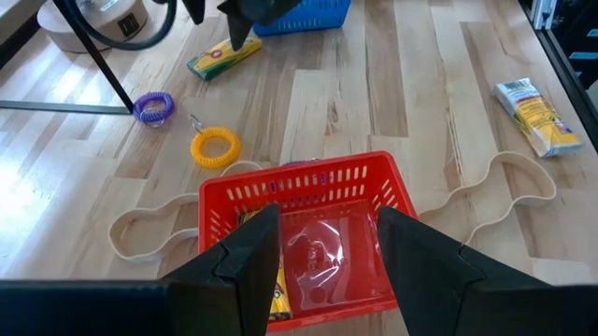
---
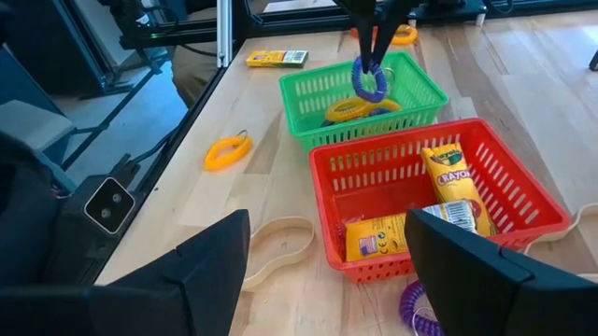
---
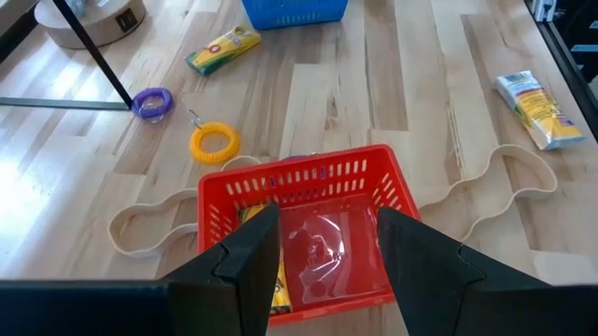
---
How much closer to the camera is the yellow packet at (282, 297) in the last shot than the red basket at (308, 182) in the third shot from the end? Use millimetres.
53 millimeters.

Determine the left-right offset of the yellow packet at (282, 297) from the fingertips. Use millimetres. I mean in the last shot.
Left: 23 millimeters.

